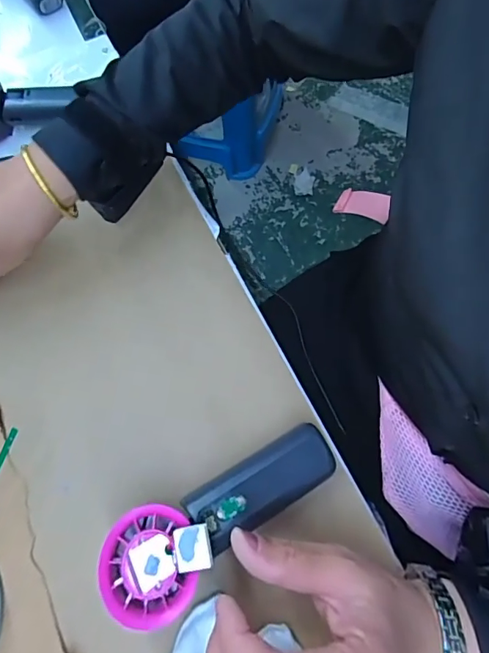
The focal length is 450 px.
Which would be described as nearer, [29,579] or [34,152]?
[34,152]

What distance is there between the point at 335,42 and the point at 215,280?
0.218 m

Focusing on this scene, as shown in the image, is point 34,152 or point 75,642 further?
point 75,642

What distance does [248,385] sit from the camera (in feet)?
1.265

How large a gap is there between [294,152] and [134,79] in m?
1.020

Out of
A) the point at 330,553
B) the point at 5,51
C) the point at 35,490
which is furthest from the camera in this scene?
the point at 5,51

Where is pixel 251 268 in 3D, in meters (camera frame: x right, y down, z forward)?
(0.016, -0.167, 1.164)

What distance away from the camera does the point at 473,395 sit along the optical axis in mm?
257

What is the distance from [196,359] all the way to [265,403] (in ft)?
0.211

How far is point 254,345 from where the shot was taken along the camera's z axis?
393 mm

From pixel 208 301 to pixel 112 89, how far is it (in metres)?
0.190

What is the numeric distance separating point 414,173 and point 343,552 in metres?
0.211

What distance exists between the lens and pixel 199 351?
0.389m

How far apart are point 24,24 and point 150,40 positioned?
0.285 metres

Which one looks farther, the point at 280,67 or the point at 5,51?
the point at 5,51

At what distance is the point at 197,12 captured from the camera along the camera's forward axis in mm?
281

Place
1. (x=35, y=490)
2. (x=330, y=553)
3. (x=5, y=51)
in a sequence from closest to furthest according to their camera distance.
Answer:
(x=330, y=553) < (x=35, y=490) < (x=5, y=51)

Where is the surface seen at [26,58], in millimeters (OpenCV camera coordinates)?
(-252, -308, 451)

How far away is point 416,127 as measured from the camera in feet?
0.730

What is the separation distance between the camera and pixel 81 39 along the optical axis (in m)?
0.453

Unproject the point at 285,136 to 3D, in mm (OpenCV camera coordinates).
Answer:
(121, -568, 1237)

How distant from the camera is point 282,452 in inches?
13.36

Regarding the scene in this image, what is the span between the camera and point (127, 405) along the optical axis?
37.6cm
